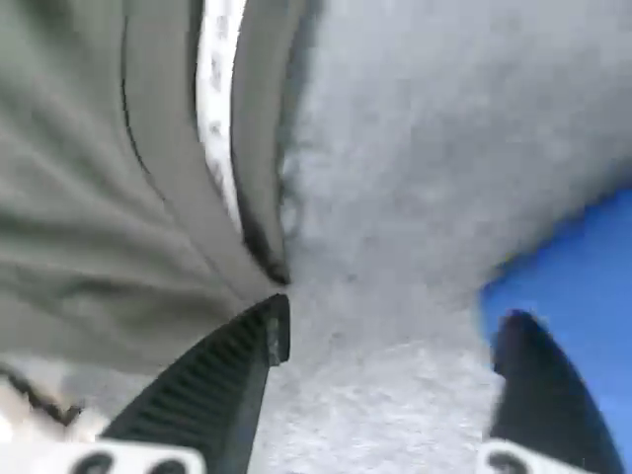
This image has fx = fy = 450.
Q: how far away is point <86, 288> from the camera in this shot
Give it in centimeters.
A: Its depth is about 19.3 centimeters.
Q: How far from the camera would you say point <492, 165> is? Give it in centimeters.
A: It's roughly 13.7 centimeters from the lens.
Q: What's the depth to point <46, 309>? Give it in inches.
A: Depth: 8.0 inches.
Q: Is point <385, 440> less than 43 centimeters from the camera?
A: Yes.
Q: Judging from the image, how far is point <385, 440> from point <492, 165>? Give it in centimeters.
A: Roughly 14.7 centimeters in a straight line.
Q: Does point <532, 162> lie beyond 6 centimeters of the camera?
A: Yes.
